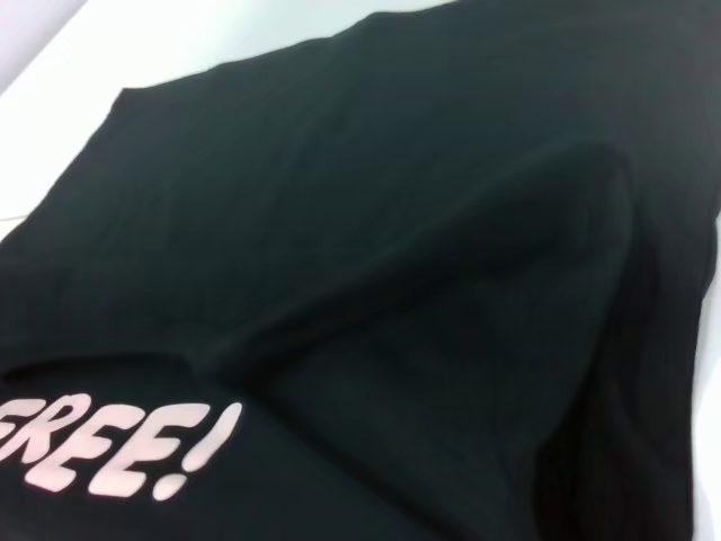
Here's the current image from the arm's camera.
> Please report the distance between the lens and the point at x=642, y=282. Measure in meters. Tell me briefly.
Maybe 0.271 m.
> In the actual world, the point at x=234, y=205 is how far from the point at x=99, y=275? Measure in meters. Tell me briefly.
~0.106 m
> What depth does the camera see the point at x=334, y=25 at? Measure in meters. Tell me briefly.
Around 0.565 m.
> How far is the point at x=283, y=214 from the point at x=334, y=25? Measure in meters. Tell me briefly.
The distance is about 0.227 m.
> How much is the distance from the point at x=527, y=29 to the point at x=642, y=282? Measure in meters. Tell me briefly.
approx 0.223 m
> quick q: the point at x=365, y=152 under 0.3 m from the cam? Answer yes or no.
no
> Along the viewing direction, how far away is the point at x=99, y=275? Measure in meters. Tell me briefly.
0.464 m or so.
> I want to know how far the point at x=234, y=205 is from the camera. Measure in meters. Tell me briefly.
The camera is 0.448 m from the point at x=234, y=205.
